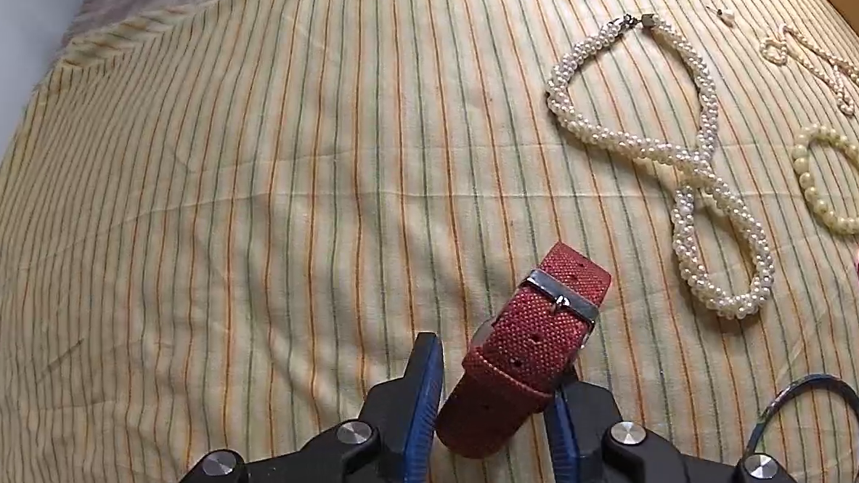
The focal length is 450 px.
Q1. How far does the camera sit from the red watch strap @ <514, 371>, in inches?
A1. I'd say 3.7 in.

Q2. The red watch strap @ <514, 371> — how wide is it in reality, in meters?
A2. 0.018 m or so.

